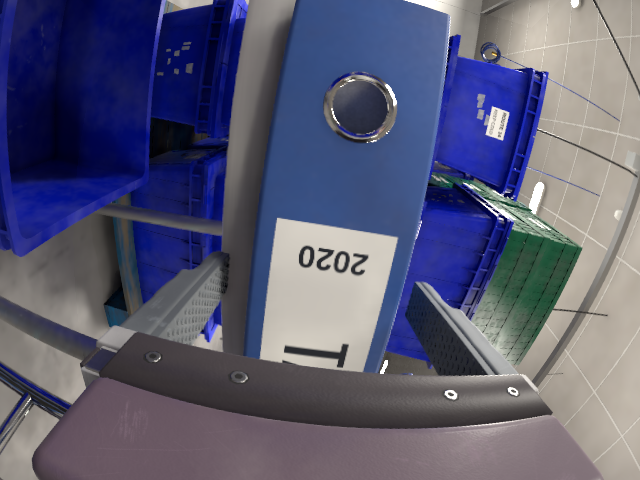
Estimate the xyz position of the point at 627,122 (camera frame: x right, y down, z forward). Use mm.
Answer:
(3111, -1189, 1916)

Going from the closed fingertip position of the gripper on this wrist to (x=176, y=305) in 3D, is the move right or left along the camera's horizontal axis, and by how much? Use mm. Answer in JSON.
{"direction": "left", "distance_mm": 54}

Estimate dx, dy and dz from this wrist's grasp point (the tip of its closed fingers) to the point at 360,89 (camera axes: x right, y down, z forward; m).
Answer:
(0.026, -0.128, 0.008)

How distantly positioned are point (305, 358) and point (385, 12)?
0.182 metres

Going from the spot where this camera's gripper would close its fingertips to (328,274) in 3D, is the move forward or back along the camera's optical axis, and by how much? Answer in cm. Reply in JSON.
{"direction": "back", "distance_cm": 3.4}

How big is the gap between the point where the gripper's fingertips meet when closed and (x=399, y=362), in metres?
8.663

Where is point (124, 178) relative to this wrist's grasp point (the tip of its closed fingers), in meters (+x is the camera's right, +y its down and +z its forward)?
(-0.450, -0.169, 0.432)

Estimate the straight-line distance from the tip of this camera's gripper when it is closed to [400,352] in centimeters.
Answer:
109.5

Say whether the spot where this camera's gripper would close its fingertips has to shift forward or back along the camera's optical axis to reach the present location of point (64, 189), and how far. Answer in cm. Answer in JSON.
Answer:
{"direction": "forward", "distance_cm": 30.2}

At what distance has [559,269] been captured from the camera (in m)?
0.949

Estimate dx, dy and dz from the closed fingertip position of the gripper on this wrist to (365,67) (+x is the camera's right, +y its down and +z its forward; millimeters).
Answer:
(20, -106, -56)

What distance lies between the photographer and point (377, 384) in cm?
6.8

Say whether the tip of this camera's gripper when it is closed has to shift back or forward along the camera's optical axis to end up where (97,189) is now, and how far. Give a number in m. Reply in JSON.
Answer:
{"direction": "forward", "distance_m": 0.346}

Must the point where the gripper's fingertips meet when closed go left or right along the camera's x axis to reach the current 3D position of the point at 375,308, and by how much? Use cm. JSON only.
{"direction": "right", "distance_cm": 2.8}

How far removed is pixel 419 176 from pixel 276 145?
0.221 ft

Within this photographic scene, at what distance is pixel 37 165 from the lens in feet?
1.774

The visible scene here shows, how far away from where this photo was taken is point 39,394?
0.217 metres

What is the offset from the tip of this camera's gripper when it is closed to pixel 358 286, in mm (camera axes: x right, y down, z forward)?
(18, -5, -31)

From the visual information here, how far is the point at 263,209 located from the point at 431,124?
3.48 inches

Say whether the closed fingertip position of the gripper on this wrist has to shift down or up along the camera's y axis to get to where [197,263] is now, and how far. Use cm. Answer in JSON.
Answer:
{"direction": "down", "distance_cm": 4.9}
